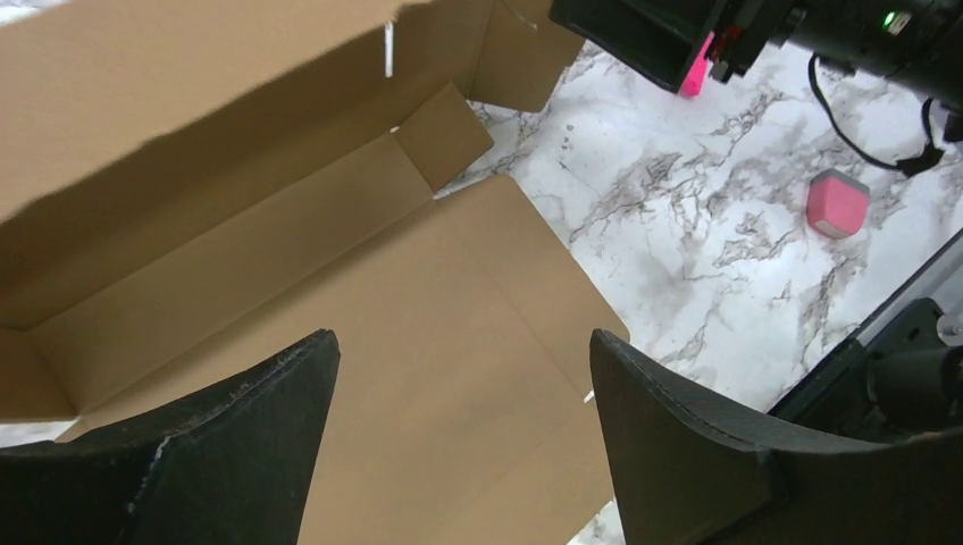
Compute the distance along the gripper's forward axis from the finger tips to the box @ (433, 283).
Ignoring sideways offset, the box @ (433, 283) is ahead of the fingertips along the approach axis by 5.4in.
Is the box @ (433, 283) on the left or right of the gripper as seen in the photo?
To center on the box @ (433, 283), the arm must translate left.
